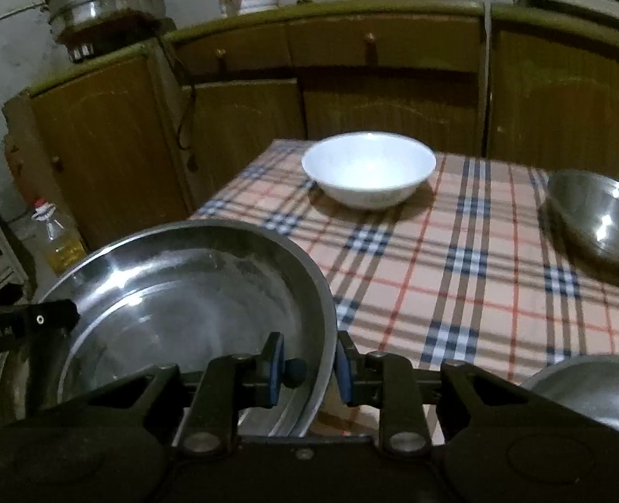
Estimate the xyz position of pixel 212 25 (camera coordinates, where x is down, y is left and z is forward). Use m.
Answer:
(-0.542, 0.229, 0.692)

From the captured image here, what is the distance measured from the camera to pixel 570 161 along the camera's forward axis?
51.7cm

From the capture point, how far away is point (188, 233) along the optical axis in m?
0.24

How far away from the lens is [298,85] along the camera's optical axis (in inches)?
27.79

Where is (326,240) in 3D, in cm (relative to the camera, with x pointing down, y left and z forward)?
(-1.1, -1.8, 36.5)

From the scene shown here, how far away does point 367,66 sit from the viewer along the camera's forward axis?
23.41 inches

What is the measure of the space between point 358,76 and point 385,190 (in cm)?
41.9

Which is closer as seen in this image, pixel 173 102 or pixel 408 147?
pixel 408 147

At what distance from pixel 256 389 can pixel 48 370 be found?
17.3 cm

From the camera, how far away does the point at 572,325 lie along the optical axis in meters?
0.23

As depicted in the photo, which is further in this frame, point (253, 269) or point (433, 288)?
point (433, 288)

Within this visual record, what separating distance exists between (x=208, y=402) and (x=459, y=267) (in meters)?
0.29

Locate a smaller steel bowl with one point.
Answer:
(610, 217)

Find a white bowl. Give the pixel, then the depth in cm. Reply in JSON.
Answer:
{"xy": [369, 174], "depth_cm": 43.4}

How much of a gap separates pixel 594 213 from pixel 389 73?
0.46 m

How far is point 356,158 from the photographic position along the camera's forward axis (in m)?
0.44

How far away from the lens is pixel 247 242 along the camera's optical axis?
0.22 meters

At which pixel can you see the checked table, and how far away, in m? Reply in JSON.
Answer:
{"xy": [468, 264], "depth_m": 0.311}

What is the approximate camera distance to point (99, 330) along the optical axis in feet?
0.67
